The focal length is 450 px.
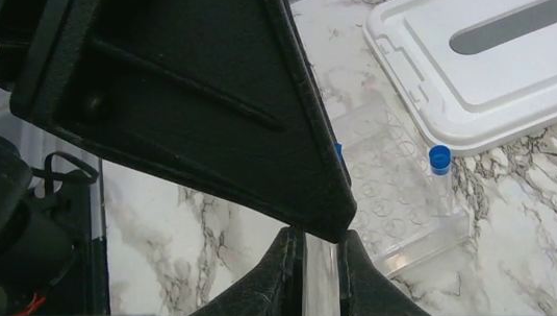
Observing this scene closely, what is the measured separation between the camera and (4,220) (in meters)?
0.329

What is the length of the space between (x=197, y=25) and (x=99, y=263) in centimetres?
34.3

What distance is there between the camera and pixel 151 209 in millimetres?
427

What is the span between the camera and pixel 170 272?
377mm

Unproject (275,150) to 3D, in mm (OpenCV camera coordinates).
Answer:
(-1, -2, 122)

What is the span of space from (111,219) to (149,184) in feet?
0.150

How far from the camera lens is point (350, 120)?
414 millimetres

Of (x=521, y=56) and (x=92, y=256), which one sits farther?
(x=92, y=256)

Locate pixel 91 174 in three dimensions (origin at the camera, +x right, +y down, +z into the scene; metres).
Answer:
(-0.176, 0.017, 0.454)

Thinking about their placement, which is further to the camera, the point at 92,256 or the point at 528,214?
the point at 92,256

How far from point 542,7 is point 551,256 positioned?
0.823 feet

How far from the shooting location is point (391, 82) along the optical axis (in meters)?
0.426

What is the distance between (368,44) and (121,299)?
33.4cm

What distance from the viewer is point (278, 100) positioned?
0.388 feet

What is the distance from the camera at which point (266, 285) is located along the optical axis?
0.312 ft

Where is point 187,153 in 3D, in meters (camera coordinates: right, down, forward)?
(-0.023, -0.001, 0.121)

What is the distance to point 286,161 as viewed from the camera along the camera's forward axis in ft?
0.402

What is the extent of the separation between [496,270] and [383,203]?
0.321 ft

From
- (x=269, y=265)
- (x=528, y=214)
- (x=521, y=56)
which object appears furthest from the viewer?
(x=521, y=56)

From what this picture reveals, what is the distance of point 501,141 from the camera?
0.345m

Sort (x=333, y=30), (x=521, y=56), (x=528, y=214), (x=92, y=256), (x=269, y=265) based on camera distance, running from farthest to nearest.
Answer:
(x=333, y=30)
(x=92, y=256)
(x=521, y=56)
(x=528, y=214)
(x=269, y=265)

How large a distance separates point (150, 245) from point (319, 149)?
313mm
